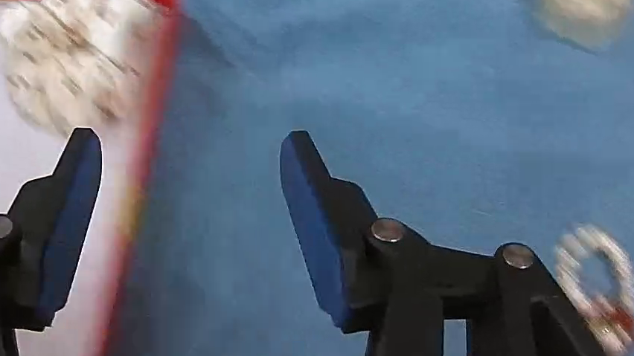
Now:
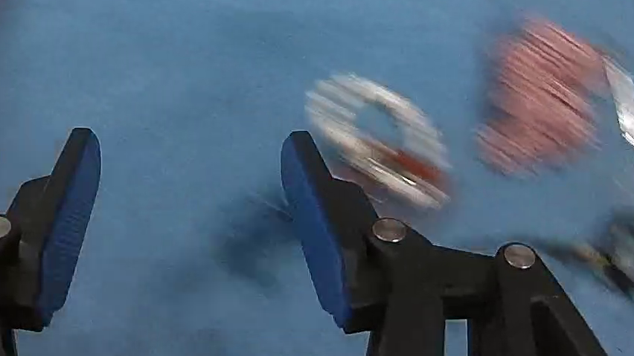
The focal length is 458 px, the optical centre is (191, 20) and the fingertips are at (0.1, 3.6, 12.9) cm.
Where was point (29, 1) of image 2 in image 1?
[228, 105]
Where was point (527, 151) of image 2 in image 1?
out of view
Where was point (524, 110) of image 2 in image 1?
out of view
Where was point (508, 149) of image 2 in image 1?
out of view
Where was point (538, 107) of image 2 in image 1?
out of view
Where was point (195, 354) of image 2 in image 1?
out of view
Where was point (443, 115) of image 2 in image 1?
out of view
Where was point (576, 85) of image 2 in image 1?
out of view
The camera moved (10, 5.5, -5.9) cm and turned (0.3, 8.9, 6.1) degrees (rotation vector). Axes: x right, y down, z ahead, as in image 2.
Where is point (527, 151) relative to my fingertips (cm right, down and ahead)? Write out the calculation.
In image 1: out of view, so can't triangulate
Depth ≈ 18.8 cm
Right of the camera ≈ 17.9 cm
Down from the camera ≈ 6.9 cm
Offset = (right, down, depth) - fingertips = (17.9, 6.9, 18.8) - (0.1, 3.6, 12.9) = (17.8, 3.3, 5.9) cm
Between the fingers? no
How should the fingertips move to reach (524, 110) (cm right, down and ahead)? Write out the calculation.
In image 1: out of view, so can't triangulate
Depth ≈ 19.2 cm
Right of the camera ≈ 17.6 cm
Down from the camera ≈ 4.7 cm
Offset = (right, down, depth) - fingertips = (17.6, 4.7, 19.2) - (0.1, 3.6, 12.9) = (17.5, 1.1, 6.3) cm
Between the fingers? no
